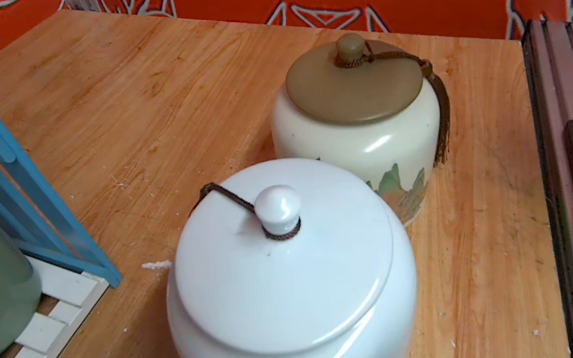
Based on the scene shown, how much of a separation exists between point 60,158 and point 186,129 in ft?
0.417

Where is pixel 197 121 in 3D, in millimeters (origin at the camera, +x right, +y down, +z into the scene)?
(-94, -59, 442)

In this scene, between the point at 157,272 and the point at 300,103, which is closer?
the point at 300,103

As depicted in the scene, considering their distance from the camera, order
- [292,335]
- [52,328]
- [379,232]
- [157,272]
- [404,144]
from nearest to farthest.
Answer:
[292,335], [379,232], [404,144], [52,328], [157,272]

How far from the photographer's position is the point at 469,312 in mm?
263

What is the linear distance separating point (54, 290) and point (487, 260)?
0.315 metres

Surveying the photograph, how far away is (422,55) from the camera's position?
0.484 m

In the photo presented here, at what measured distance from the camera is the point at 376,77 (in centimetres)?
26.7

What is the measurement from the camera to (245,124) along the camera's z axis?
1.415 ft

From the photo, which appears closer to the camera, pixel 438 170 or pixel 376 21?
pixel 438 170

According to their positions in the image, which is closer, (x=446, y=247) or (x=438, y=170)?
(x=446, y=247)

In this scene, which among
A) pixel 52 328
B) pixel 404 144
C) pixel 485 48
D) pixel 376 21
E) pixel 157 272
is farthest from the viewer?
pixel 376 21

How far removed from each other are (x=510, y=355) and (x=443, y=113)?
16.7cm

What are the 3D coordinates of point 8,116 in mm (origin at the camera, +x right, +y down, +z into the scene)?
(-315, -67, 486)

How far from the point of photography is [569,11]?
0.496 meters

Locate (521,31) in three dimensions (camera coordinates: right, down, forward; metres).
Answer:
(0.333, -0.196, 0.533)

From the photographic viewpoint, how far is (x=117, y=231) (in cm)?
35.3

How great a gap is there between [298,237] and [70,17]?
0.647m

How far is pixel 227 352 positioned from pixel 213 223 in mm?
54

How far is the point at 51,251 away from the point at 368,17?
0.500 m

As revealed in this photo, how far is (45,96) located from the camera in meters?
0.506

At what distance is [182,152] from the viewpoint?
411 mm

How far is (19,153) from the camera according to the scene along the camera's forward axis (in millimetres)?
228
